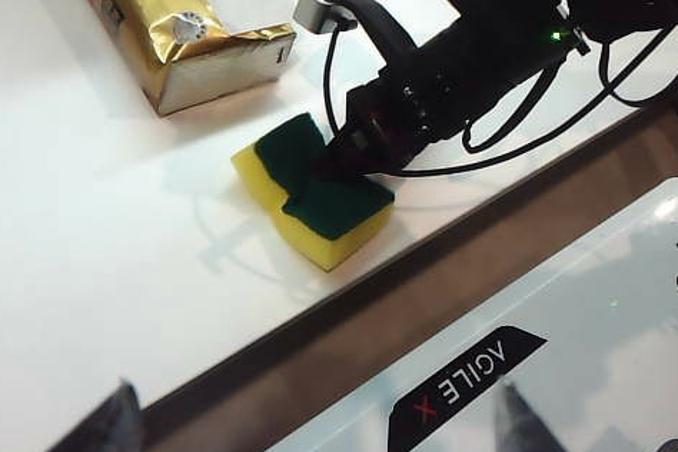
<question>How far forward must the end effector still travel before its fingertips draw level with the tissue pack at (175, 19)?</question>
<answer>344 mm</answer>
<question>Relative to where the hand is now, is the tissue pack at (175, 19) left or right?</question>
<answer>left</answer>
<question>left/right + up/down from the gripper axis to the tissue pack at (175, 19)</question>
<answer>left 127 mm, down 51 mm</answer>
